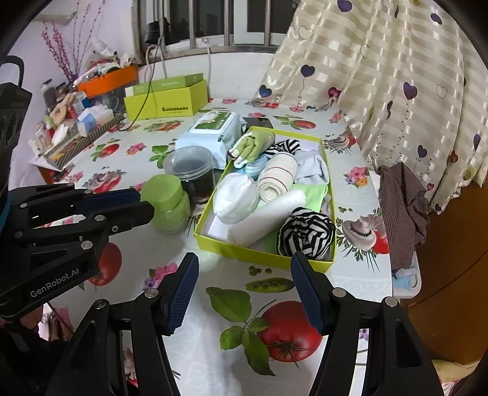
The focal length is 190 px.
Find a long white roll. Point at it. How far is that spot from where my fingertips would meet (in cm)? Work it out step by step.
Where the fingertips would meet: at (245, 258), depth ≈ 12.9 cm
Long white roll: at (268, 217), depth ≈ 20.2 cm
Forward = object depth - fingertip depth = 20.2 - 12.9 = 7.3 cm
Right of the fingertips ≈ 2.6 cm
Down from the fingertips ≈ -2.5 cm
Straight-line distance = √(forward² + right² + down²) = √(7.3² + 2.6² + (-2.5)²) = 8.1 cm
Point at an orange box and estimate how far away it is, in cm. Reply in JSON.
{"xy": [110, 79], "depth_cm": 46.0}
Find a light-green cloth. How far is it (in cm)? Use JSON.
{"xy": [316, 193], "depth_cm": 21.7}
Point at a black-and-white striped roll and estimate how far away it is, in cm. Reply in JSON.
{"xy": [309, 231], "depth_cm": 19.1}
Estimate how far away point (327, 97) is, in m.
0.509
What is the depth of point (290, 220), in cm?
18.7
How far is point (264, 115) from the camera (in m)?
0.520
